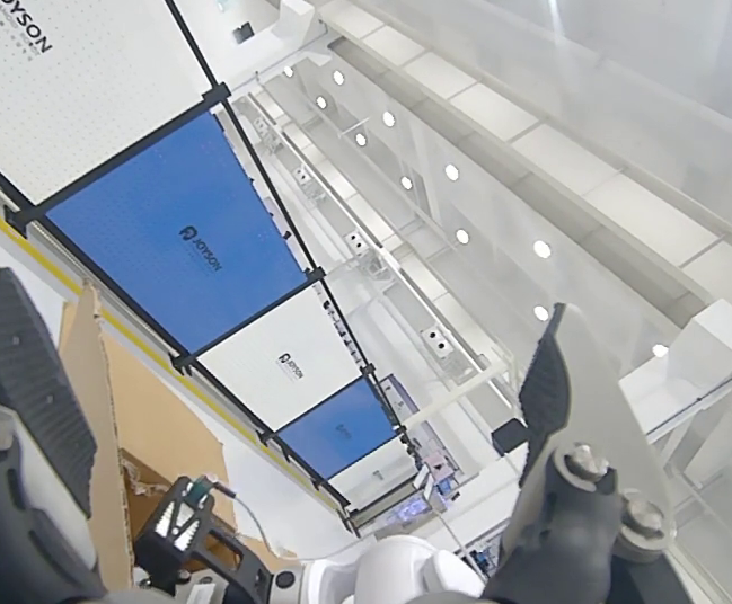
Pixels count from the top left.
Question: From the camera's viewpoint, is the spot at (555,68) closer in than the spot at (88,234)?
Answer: Nope

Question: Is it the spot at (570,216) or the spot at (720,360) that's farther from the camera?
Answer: The spot at (570,216)

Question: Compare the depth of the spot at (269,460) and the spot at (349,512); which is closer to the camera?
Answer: The spot at (269,460)

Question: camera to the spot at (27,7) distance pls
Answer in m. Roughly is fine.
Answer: Approx. 1.8 m

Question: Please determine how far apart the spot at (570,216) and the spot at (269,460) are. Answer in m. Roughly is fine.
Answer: Approx. 7.6 m

